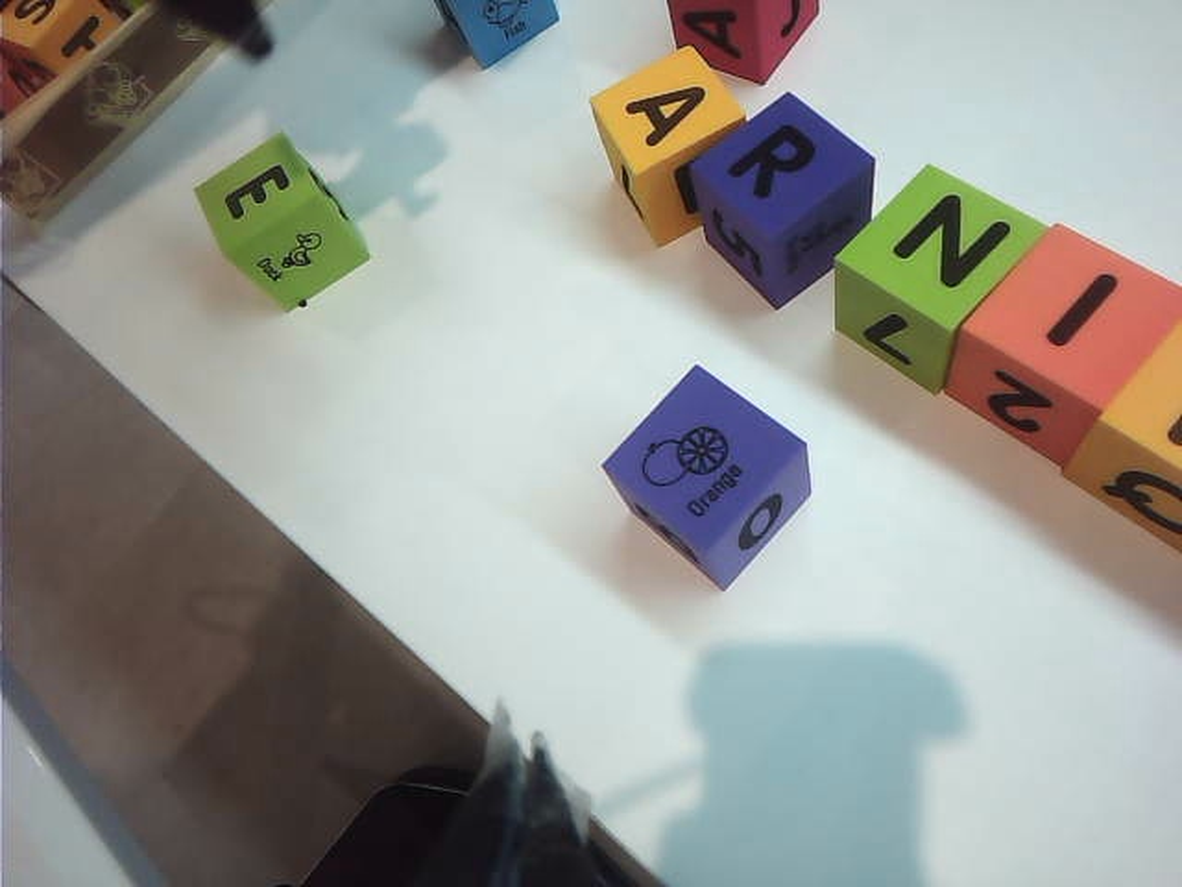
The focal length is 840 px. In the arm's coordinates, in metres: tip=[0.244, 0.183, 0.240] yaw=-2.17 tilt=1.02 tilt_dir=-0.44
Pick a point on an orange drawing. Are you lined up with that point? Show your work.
Orange drawing: at (702, 448)
Spot straight below the gripper: (736, 828)
Offset right in the image: about 0.000 m
Offset up in the image: about 0.119 m
Image right, in the arm's axes = (cos(yaw), sin(yaw)) = (cos(-2.17), sin(-2.17)) = (-0.564, -0.826)
Image up, in the arm's axes = (-sin(yaw), cos(yaw)) = (0.826, -0.564)
Move = offset right * image right + offset up * image up = 0.000 * (-0.564, -0.826) + 0.119 * (0.826, -0.564) = (0.098, -0.067) m
Goal = tip + move = (0.244, 0.183) + (0.098, -0.067) = (0.342, 0.116) m
Distance to move = sqrt(0.098^2 + (-0.067)^2) = 0.119 m
Lined up (within 0.02 m)? 0.119 >= 0.02, so no
